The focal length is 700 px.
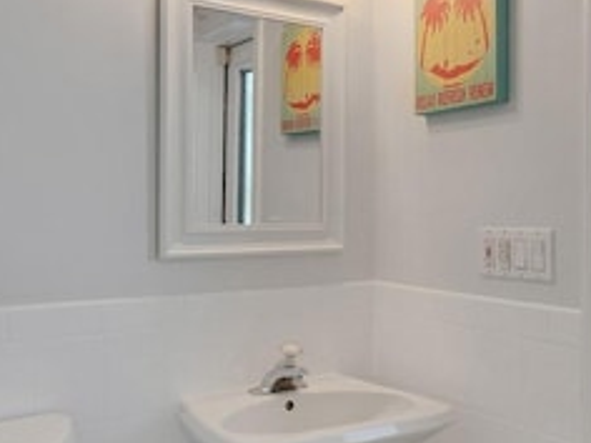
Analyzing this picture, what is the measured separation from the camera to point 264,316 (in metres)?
1.81

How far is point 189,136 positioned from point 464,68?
0.68 m

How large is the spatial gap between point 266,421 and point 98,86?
884 millimetres

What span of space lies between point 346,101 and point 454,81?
0.35m

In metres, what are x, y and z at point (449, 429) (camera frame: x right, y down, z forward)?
(0.39, 0.52, 1.76)

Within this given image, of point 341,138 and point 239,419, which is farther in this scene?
point 341,138

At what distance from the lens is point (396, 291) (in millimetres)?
1941

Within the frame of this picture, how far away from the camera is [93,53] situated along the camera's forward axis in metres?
1.58

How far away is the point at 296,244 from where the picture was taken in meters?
1.87

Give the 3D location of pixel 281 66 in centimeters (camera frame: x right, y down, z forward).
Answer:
(-4, -41, 184)

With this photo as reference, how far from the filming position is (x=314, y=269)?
1.91 meters

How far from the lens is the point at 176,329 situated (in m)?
1.68

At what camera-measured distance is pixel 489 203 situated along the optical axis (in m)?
1.65

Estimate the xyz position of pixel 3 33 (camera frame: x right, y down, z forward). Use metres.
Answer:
(-0.62, -0.40, 1.48)

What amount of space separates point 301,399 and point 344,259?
42 cm

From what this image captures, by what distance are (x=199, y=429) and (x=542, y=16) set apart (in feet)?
3.86

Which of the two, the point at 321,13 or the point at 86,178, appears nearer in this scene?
the point at 86,178

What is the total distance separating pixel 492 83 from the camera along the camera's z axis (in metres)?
1.58

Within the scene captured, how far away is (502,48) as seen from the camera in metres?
1.58

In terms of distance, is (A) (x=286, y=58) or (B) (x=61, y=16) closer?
(B) (x=61, y=16)

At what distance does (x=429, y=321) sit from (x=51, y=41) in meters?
1.14
